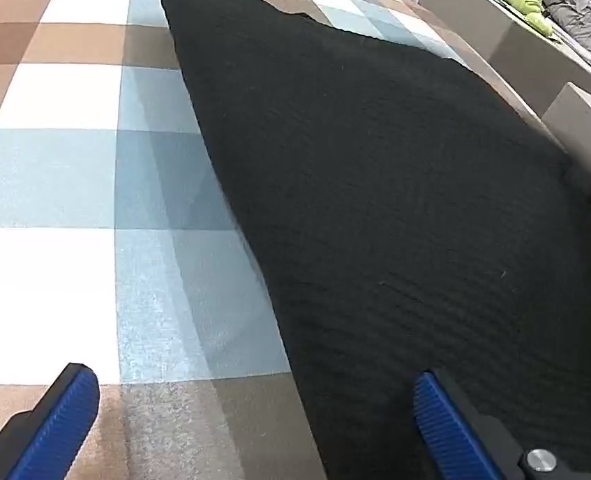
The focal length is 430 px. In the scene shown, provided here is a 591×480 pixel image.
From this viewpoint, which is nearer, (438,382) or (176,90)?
(438,382)

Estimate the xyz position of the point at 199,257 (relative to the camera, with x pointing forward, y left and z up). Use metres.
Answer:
(0.188, 0.042, -0.008)

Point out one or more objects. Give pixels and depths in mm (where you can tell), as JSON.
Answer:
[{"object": "checked tablecloth", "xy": [22, 162], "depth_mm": 183}, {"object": "black knit garment", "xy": [406, 231]}]

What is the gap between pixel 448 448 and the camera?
95 mm

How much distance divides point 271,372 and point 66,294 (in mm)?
87

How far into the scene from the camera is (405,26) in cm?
52.8

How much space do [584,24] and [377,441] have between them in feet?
10.209

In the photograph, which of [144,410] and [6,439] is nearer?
[6,439]

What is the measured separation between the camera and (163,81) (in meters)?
0.261

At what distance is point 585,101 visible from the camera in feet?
1.736

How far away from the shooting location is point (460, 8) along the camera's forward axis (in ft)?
3.368

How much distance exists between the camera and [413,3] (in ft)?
2.156

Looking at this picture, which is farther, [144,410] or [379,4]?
[379,4]

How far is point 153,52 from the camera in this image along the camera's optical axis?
279 mm

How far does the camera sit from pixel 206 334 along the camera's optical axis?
16.7 centimetres

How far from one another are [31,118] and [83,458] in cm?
18.0

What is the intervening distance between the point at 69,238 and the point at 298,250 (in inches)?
3.86

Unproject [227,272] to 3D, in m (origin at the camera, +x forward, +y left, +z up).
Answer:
(0.189, 0.030, -0.014)
